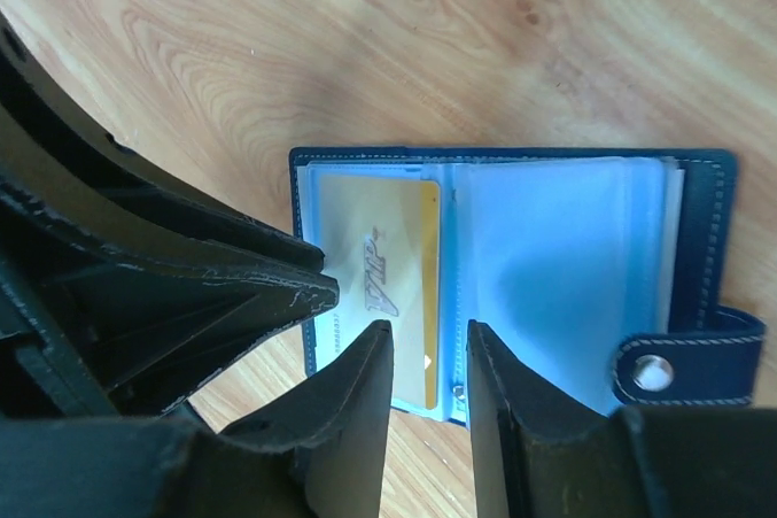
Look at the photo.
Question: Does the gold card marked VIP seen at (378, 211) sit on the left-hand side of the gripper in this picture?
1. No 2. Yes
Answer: 2.

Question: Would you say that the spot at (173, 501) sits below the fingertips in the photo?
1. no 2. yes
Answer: 2.

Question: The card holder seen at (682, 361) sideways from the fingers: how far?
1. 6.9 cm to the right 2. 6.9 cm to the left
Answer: 1.

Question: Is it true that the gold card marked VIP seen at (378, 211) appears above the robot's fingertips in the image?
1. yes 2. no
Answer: 1.

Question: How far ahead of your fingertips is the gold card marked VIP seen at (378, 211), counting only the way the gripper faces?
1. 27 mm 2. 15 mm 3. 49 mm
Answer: 3.

